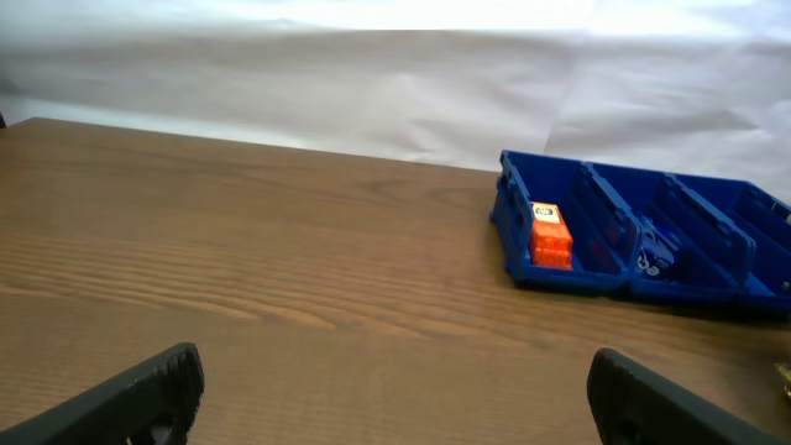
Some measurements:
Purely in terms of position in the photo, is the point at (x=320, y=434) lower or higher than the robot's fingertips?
lower

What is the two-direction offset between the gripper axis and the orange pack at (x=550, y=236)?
right by 5.6 inches, then down by 4.5 inches

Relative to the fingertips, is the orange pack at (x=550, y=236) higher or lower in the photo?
higher

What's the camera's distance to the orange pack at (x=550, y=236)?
15.5 inches

